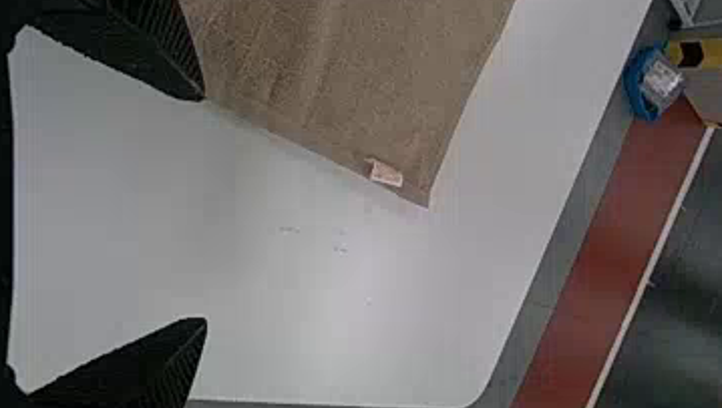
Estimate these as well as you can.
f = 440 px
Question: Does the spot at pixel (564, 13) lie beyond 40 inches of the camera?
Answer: Nope.

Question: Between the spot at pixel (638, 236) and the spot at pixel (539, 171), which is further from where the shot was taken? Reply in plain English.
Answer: The spot at pixel (638, 236), I'd say.

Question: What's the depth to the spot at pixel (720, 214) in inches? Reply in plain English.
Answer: The spot at pixel (720, 214) sits about 121.0 inches away.

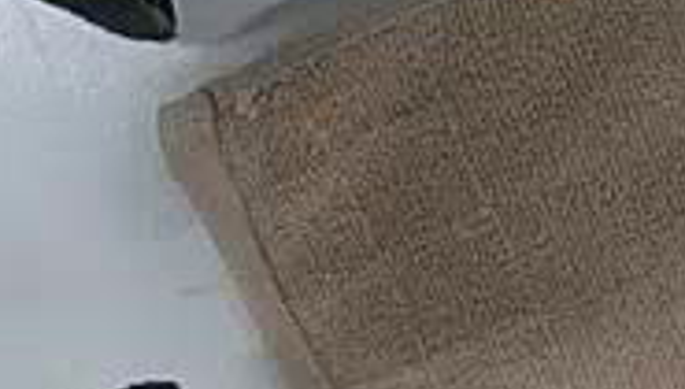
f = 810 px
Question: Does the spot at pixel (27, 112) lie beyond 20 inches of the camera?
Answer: Nope.

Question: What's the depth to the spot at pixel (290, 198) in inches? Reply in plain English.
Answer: The spot at pixel (290, 198) sits about 8.2 inches away.

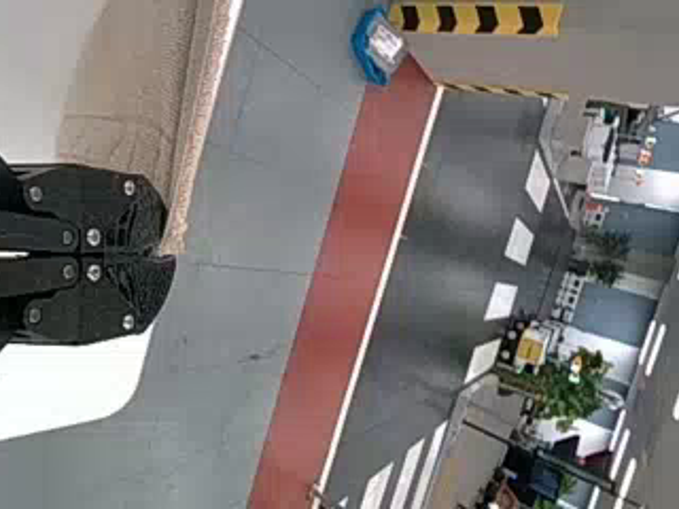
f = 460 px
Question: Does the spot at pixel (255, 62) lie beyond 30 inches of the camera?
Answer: Yep.

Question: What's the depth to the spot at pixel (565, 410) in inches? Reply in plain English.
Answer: The spot at pixel (565, 410) sits about 315.6 inches away.

